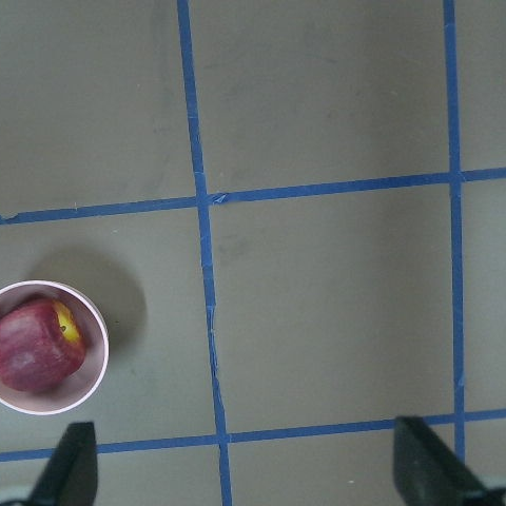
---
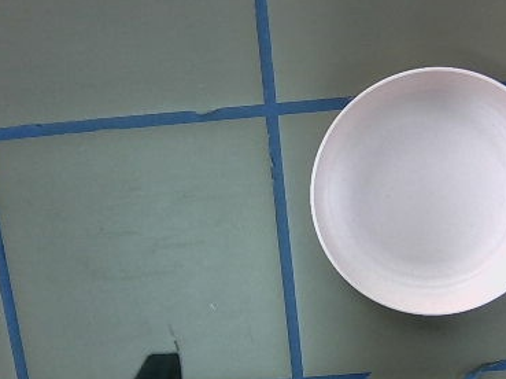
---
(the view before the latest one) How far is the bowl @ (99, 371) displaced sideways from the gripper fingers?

Something like 109 millimeters left.

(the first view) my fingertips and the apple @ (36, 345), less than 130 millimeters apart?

No

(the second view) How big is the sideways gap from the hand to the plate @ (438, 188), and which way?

That's 70 millimeters right.

